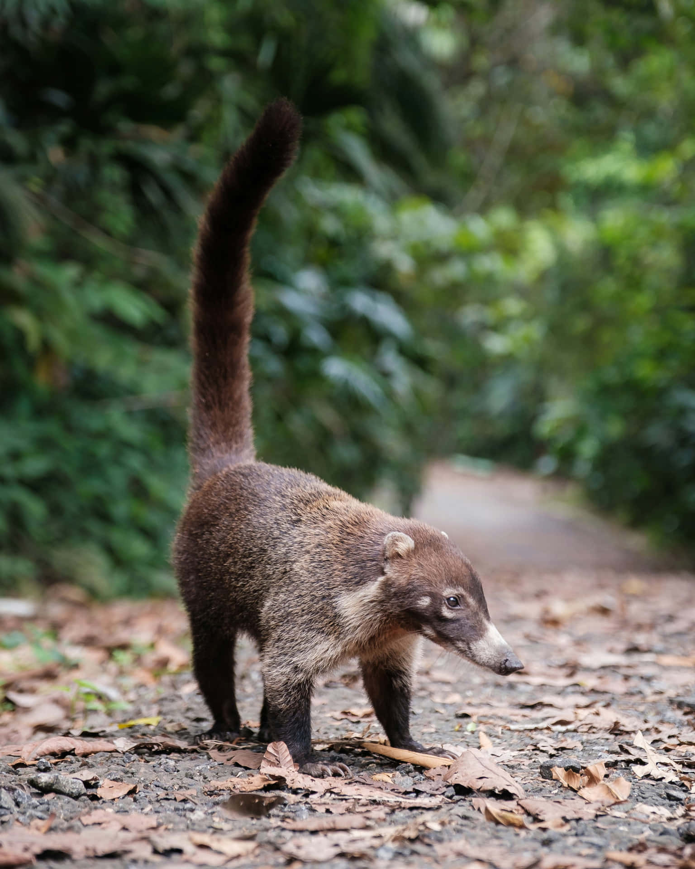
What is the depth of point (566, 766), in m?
2.929
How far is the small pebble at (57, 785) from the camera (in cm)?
271.9
